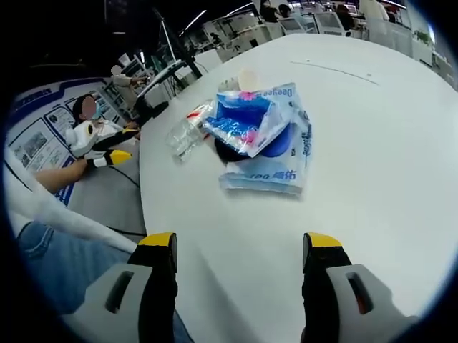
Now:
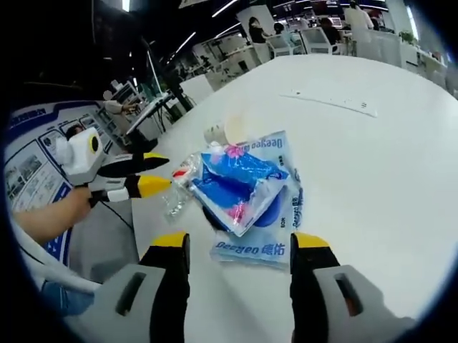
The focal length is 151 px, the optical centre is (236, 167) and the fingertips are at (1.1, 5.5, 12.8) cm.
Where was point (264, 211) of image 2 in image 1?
[276, 136]
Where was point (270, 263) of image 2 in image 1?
[280, 187]
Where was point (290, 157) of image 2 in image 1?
[300, 104]
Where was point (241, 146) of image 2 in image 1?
[254, 94]
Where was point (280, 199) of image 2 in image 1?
[289, 134]
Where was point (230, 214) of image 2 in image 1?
[242, 139]
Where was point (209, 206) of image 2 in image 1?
[221, 137]
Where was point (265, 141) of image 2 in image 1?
[276, 90]
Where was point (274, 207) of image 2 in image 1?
[284, 138]
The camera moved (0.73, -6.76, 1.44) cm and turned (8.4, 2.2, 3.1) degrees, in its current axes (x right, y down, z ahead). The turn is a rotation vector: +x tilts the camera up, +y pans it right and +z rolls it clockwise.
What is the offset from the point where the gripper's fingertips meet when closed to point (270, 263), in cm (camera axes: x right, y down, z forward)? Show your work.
Match in image 1: (280, 187)
Lens distortion: too large to triangulate
Depth ≈ 15.0 cm
Right of the camera ≈ 4.0 cm
Down from the camera ≈ 11.4 cm
Offset = (right, down, depth) - fingertips = (4.0, 11.4, 15.0) - (1.1, 5.5, 12.8) = (2.9, 5.9, 2.2) cm
Would closing now pinch that exact spot? no
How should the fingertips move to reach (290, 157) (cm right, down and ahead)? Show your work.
Match in image 1: (300, 104)
Lens distortion: too large to triangulate
Depth ≈ 23.6 cm
Right of the camera ≈ 8.9 cm
Down from the camera ≈ -1.6 cm
Offset = (right, down, depth) - fingertips = (8.9, -1.6, 23.6) - (1.1, 5.5, 12.8) = (7.8, -7.1, 10.8) cm
Would closing now pinch that exact spot? no
